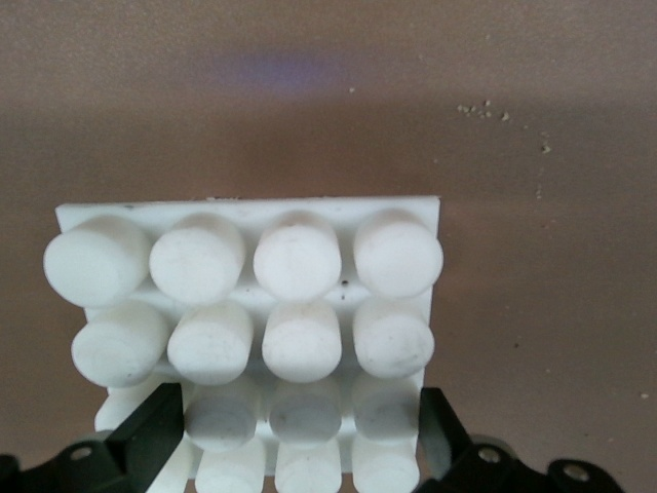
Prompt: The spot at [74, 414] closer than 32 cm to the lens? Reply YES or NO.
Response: YES

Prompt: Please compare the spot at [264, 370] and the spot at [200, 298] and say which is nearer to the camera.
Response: The spot at [200, 298]

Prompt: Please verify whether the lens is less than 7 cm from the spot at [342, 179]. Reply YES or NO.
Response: NO

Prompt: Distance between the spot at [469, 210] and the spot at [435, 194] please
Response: ~1.4 cm

